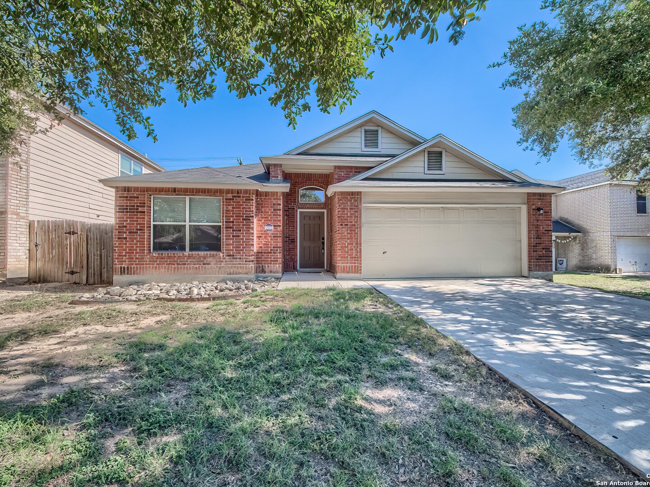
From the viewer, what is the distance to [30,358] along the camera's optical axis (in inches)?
138

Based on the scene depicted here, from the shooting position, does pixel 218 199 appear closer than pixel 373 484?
No

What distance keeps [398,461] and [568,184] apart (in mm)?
24361

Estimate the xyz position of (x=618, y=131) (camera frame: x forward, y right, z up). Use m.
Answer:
(9.09, 9.16, 3.49)

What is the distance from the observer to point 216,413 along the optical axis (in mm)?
2338

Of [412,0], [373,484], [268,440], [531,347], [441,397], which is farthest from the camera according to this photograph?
[531,347]

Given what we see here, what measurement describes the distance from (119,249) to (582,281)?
15793 millimetres

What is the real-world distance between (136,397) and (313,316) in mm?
2889

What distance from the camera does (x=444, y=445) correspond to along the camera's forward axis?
6.70ft

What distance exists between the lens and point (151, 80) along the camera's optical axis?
18.6 ft

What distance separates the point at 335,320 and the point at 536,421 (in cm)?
290

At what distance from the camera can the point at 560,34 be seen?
20.6 ft

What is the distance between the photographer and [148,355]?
11.5 feet

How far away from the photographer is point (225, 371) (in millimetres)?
3074

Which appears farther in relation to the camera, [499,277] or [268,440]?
[499,277]

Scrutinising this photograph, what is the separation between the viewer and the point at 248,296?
707cm

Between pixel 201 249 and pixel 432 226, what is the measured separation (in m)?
7.46

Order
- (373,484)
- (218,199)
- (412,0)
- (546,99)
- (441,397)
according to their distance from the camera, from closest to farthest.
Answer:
(373,484) < (441,397) < (412,0) < (546,99) < (218,199)

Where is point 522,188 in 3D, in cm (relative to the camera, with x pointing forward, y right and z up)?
(937, 633, 177)

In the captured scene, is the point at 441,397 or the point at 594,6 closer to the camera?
the point at 441,397

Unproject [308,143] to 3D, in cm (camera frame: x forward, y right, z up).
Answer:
(1128, -62, 382)

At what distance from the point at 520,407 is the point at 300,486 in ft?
6.37

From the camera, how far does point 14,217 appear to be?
9.67 meters
